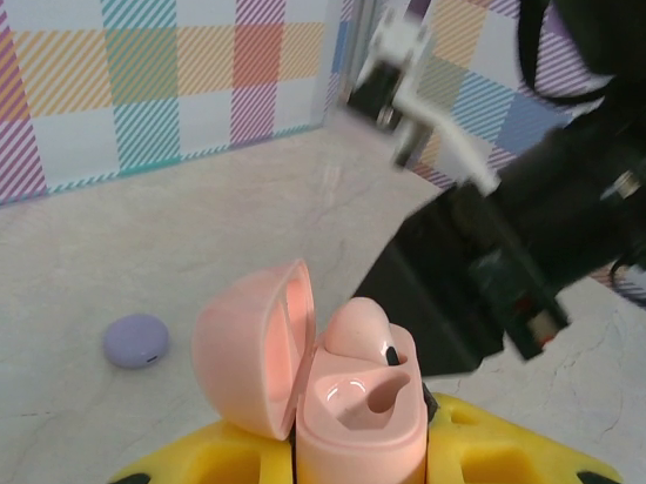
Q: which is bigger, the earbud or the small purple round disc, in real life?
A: small purple round disc
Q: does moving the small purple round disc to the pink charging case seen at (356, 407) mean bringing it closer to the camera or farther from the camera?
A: closer
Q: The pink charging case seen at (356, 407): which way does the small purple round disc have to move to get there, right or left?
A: right
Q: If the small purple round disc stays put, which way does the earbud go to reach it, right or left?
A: left
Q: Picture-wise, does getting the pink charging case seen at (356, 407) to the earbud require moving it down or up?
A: up
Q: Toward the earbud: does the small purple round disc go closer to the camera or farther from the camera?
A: closer
